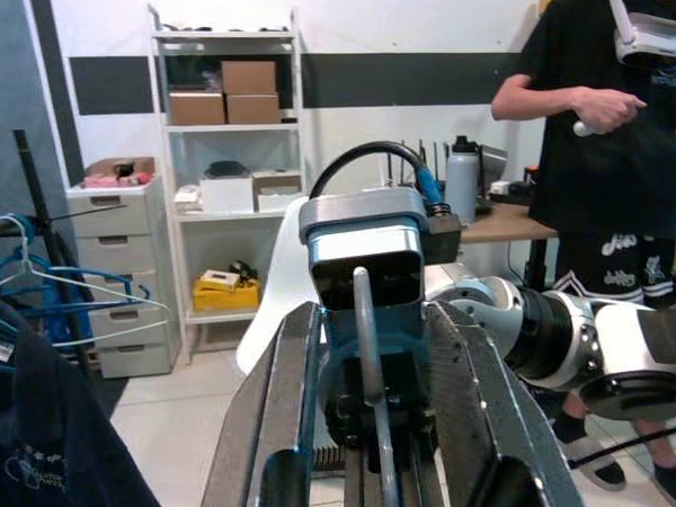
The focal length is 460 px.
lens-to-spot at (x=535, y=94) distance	42 inches
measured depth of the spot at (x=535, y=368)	12 inches
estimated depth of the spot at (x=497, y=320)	12 inches
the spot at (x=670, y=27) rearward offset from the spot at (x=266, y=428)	37 inches
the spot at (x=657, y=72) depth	41 inches
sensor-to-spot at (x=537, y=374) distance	12 inches
